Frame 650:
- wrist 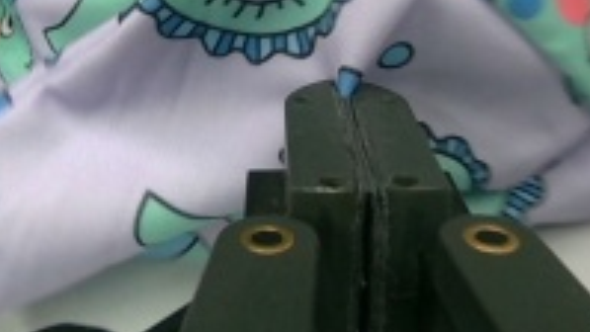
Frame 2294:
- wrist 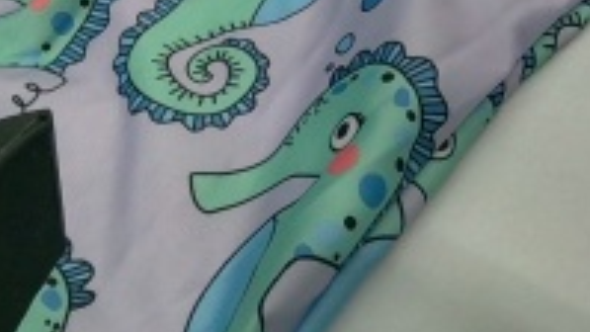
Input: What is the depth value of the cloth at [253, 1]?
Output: 17.8 cm
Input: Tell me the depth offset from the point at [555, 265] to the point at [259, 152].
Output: 2.1 cm
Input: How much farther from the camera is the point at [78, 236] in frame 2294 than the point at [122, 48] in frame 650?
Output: 4.9 cm
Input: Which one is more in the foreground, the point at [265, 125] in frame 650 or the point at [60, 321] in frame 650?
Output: the point at [265, 125] in frame 650
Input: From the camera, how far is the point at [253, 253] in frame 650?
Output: 6.7 cm
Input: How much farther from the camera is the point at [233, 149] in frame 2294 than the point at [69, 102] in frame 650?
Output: 5.1 cm
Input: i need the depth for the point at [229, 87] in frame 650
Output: 9.8 cm
